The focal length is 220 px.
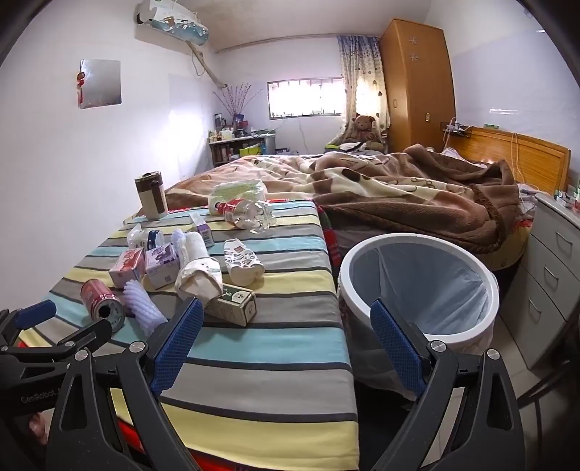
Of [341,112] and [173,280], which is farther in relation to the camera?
[341,112]

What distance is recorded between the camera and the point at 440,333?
27.7cm

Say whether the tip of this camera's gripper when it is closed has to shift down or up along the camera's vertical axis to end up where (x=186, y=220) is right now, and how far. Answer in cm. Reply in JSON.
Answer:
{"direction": "up", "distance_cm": 8.7}

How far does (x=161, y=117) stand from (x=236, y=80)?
1378 mm

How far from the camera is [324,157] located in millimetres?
1017

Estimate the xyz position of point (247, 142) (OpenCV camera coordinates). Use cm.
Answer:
(-44.8, -118.3, 251.7)

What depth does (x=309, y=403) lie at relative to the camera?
0.14 m

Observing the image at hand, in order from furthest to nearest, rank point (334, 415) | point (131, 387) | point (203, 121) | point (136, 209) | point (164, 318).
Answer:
point (203, 121)
point (136, 209)
point (164, 318)
point (334, 415)
point (131, 387)

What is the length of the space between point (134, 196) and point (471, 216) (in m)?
1.94

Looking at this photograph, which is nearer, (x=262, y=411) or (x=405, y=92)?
(x=262, y=411)

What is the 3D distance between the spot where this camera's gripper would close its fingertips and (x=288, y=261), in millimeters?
205

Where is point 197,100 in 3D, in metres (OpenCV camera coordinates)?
(-0.980, -1.559, 2.008)

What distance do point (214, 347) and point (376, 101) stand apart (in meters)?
2.88

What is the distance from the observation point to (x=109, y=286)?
296mm

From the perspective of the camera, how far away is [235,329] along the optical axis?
0.22 meters

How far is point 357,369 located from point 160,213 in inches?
23.30

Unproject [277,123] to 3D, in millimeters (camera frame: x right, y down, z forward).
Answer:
(-86, -1494, 2574)

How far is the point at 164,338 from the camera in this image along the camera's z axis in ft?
0.25

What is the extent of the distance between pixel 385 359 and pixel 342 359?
6.8 cm

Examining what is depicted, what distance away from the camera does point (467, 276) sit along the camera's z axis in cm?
26.7

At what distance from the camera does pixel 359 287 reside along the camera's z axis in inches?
13.77

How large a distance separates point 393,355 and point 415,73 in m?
2.33

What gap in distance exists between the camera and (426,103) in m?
1.46

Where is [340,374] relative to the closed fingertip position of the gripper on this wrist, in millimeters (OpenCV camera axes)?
(47, 81, 36)

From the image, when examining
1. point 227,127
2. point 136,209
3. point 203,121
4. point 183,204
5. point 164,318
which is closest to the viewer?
point 164,318

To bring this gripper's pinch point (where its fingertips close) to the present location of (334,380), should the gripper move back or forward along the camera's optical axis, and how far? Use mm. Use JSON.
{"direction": "forward", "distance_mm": 31}
